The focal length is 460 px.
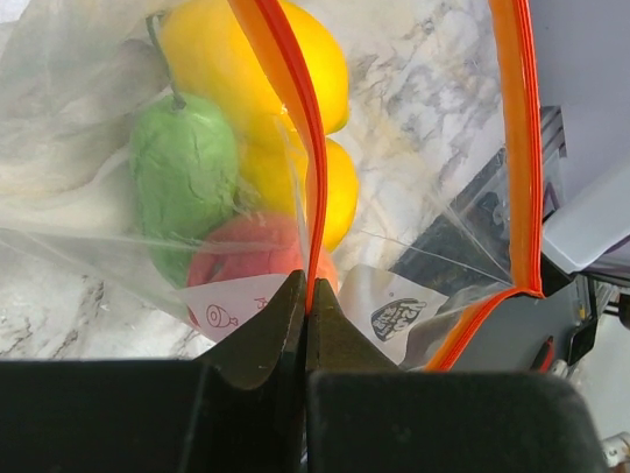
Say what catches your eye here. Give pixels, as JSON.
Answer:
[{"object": "zipper", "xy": [271, 57]}]

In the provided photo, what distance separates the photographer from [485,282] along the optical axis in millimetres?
538

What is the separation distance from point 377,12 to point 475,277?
1.053 feet

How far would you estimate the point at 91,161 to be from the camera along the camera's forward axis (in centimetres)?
28.3

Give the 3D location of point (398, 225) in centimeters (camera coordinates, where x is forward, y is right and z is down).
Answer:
(50.3, 9.3, -1.2)

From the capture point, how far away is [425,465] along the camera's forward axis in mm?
30

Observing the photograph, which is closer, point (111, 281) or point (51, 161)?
point (51, 161)

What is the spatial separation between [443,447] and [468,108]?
576mm

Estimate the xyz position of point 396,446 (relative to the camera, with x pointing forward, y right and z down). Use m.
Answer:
(0.030, 0.005, 0.014)

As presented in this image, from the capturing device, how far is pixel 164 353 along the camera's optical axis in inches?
13.80

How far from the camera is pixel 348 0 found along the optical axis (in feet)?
1.32

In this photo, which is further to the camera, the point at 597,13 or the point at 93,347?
the point at 597,13

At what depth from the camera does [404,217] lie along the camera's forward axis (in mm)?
508

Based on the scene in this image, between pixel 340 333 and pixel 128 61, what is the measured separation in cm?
25.2

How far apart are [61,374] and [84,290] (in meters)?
0.30

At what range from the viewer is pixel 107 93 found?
28.0 centimetres

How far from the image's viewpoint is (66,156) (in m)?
0.28
